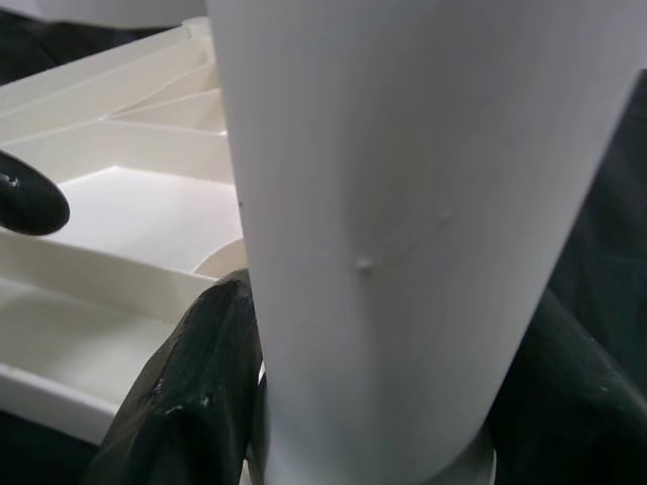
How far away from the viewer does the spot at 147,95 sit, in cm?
I'd estimate 33.4 centimetres.

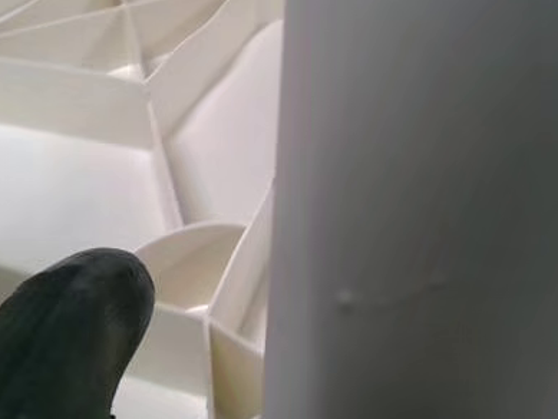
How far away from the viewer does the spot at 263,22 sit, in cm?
I'd estimate 32.8 centimetres.

